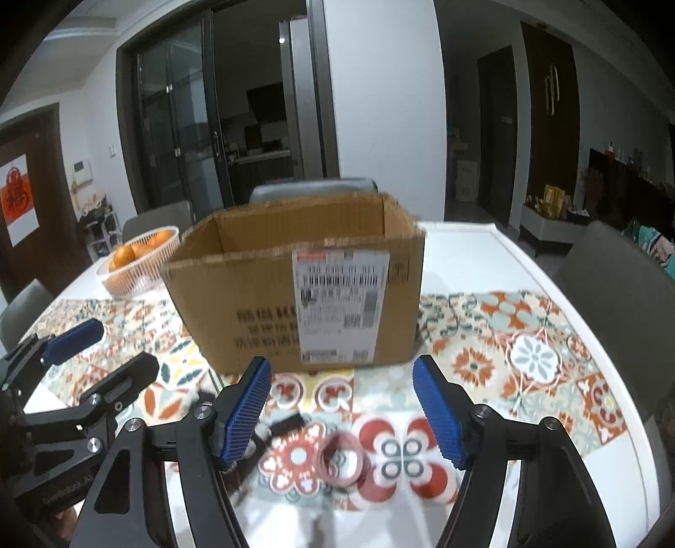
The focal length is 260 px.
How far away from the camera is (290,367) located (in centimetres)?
26.4

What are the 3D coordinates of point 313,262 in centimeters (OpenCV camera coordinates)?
(-2.1, -2.0, 19.3)

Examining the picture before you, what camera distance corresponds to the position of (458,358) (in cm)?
26.9

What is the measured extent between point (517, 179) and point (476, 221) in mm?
712

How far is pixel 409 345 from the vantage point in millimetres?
254

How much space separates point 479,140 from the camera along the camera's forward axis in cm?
261.6

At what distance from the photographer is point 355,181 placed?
626mm

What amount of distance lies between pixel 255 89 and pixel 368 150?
8.757 ft

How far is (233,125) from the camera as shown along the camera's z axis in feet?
9.435

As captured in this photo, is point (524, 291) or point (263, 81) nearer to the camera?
point (524, 291)

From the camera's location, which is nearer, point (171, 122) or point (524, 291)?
point (524, 291)

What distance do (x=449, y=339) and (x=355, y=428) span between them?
0.160 metres

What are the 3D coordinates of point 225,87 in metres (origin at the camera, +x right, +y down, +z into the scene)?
(-1.578, -2.774, 2.481)

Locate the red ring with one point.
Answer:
(341,459)

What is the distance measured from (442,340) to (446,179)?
1.258 m

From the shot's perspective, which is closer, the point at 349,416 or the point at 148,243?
the point at 349,416

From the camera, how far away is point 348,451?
0.197 m

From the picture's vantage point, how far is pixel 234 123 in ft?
9.372
